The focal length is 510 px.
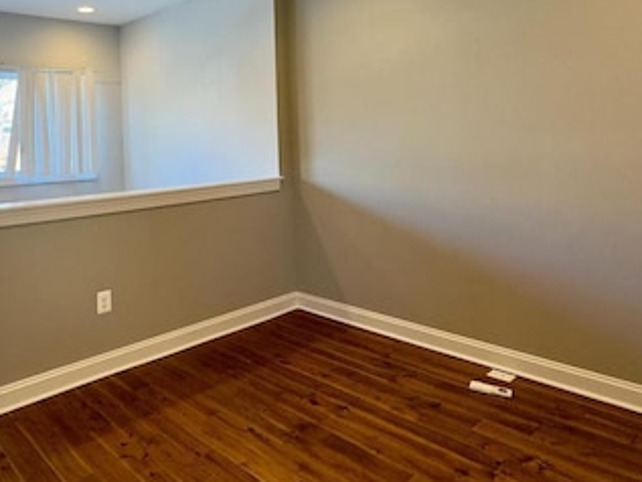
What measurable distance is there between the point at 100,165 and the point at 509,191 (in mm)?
3751

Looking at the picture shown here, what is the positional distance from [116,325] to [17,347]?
22.4 inches

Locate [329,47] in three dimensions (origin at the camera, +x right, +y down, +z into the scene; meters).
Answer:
(0.04, -1.35, 3.49)

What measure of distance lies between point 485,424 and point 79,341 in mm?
2006

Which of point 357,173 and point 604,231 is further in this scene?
point 357,173

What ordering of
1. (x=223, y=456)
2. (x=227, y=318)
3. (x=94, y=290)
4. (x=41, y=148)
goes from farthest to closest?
(x=41, y=148) → (x=227, y=318) → (x=94, y=290) → (x=223, y=456)

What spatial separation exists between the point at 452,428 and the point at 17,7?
4.44m

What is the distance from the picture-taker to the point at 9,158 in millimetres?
4206

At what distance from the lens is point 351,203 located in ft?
11.9

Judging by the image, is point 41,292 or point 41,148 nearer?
point 41,292

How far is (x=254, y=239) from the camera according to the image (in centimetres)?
366

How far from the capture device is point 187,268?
3239 mm

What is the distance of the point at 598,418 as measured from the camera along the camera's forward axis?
287cm

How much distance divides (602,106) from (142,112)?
12.2 ft

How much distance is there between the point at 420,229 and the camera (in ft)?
11.1

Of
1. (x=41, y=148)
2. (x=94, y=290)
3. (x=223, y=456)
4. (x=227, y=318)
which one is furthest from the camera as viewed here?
(x=41, y=148)

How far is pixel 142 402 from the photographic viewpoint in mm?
2628

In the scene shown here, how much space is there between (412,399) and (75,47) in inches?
165

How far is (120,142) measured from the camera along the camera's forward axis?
16.5 ft

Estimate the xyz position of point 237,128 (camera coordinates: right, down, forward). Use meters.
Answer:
(-0.67, -0.89, 3.93)

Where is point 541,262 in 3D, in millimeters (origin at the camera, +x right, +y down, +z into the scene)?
(1059, 63, 3034)

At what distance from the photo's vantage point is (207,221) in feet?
10.9
